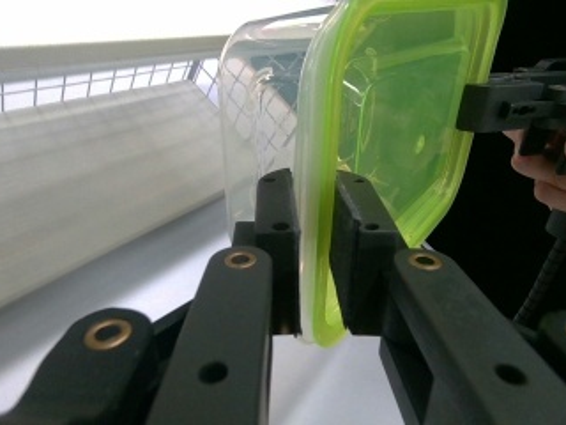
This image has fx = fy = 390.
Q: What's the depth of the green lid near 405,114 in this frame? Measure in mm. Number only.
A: 190
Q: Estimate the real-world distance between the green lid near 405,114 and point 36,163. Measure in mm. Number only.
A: 294
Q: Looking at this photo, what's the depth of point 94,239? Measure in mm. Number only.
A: 307
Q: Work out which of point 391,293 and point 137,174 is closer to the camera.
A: point 391,293
